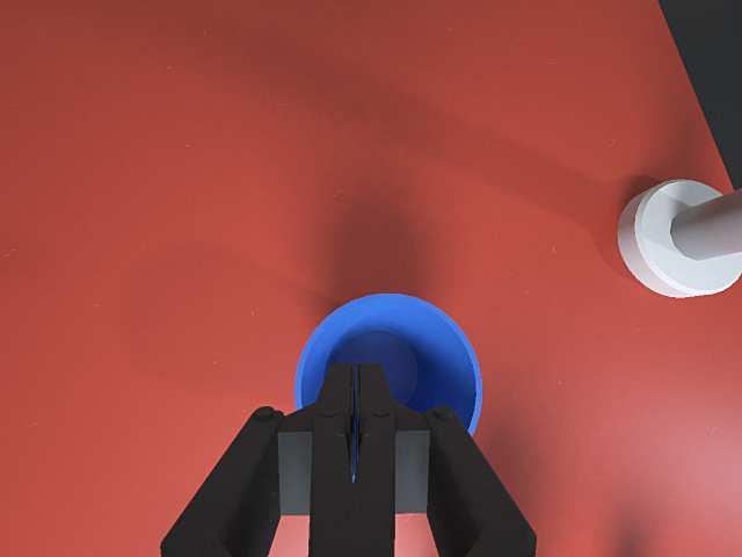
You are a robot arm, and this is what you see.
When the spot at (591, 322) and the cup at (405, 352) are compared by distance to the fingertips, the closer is the cup at (405, 352).
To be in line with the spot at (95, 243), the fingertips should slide 18.5 centimetres to the left.
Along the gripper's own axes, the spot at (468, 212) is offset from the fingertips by 8.7 centimetres to the right, 6.5 centimetres up and 16.2 centimetres forward.
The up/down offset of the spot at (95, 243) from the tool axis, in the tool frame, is 4.4 centimetres up.
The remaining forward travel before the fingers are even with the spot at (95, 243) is 14.4 centimetres.
